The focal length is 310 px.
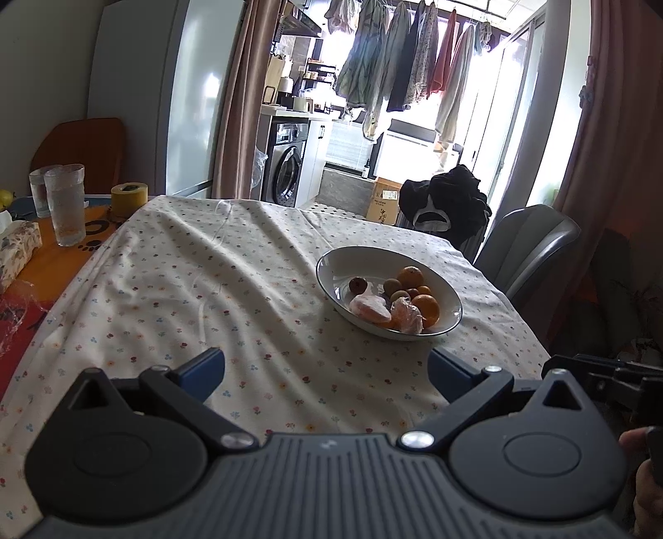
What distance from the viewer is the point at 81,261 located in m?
0.359

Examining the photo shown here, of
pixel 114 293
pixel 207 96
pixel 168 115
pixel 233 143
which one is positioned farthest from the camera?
pixel 233 143

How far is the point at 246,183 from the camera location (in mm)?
1447

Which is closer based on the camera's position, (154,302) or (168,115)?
(154,302)

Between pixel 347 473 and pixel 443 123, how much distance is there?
7.571 ft

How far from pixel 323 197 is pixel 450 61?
5.881ft

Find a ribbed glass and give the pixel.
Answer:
(66, 203)

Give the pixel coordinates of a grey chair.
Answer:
[535, 245]

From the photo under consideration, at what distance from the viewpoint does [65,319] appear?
0.257 metres

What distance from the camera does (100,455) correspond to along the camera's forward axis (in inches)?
1.72

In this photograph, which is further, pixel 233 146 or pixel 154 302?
pixel 233 146

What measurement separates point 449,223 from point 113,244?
1.301 meters

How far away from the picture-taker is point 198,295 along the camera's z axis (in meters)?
0.358

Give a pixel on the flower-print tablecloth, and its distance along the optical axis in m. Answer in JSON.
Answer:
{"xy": [199, 290], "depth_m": 0.367}

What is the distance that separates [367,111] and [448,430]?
2.333 meters

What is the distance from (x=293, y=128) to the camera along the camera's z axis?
1.889m

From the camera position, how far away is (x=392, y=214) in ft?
8.435

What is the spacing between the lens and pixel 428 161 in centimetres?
254.2

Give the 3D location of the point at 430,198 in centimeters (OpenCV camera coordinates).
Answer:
(48.2, -36.3, 134.6)

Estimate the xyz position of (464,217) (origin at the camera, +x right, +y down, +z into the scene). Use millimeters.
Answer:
(629, -269, 1289)
